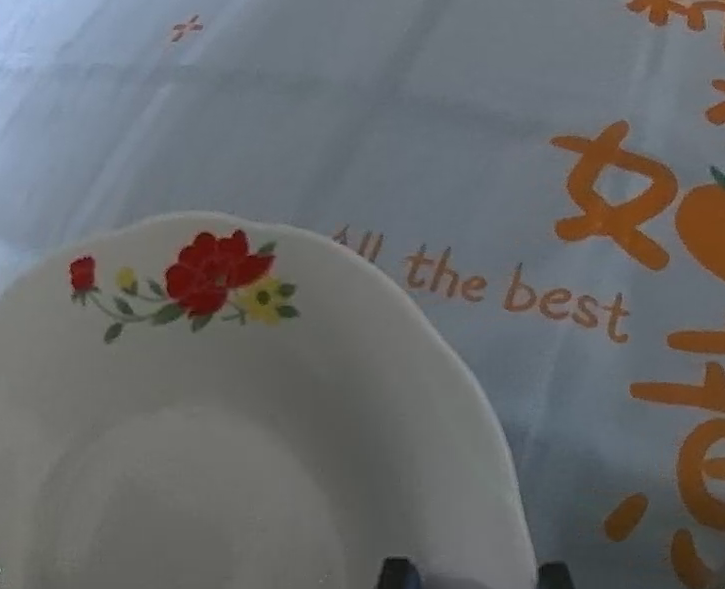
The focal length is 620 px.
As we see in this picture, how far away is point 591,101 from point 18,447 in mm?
227

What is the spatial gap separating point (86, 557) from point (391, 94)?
0.194 m

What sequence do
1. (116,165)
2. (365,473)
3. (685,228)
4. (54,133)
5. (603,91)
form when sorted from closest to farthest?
(365,473) < (685,228) < (603,91) < (116,165) < (54,133)

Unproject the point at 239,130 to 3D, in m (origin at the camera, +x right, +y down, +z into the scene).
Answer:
(-0.051, -0.068, 0.243)

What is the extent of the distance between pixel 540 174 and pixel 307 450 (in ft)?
0.414

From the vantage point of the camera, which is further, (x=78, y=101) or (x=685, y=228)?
(x=78, y=101)

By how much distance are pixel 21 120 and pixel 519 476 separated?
1.010 feet

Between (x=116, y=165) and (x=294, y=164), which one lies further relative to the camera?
(x=116, y=165)

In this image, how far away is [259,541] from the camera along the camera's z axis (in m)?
0.139

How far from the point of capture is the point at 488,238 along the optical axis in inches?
7.78

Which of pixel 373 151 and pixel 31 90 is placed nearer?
pixel 373 151

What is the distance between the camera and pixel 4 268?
0.242 meters

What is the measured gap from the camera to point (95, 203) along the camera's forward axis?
244 millimetres

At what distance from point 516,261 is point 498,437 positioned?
0.299ft

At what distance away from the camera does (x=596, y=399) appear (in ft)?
0.545

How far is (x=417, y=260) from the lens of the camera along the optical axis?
19.9cm

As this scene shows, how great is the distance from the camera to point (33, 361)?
0.501ft

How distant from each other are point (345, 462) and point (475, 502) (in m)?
0.036

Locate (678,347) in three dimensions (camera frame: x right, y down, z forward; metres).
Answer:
(0.095, 0.013, 0.169)

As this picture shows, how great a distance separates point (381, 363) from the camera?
129 mm

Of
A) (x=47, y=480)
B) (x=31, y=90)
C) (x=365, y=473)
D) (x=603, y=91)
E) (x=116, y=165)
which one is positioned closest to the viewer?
(x=365, y=473)

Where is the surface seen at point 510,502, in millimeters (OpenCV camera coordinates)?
(27, 39, 107)

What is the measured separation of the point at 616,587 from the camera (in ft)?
0.463
